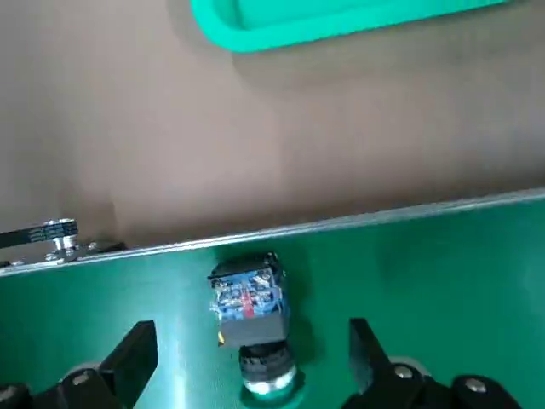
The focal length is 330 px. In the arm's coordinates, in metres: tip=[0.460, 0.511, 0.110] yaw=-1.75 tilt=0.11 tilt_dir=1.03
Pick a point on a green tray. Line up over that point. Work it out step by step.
Green tray: pixel (250, 33)
Spot straight below the gripper: (264, 297)
Offset right in the picture ≈ -0.012 m
Offset up in the picture ≈ 0.162 m
Picture right, in the arm's axes = (cos(yaw), sin(yaw)) = (cos(-1.75), sin(-1.75)) = (-0.178, -0.984)
Picture up, in the arm's axes = (-sin(yaw), cos(yaw)) = (0.984, -0.178)
Move = offset right × picture right + offset up × picture up = -0.012 × (-0.178, -0.984) + 0.162 × (0.984, -0.178) = (0.162, -0.017) m
New position = tip + move = (0.460, 0.511) + (0.162, -0.017) = (0.622, 0.494) m
Distance to move = √(0.162² + (-0.017)²) = 0.163 m
Lined up before the move (within 0.02 m)? 0.163 ≥ 0.02, so no
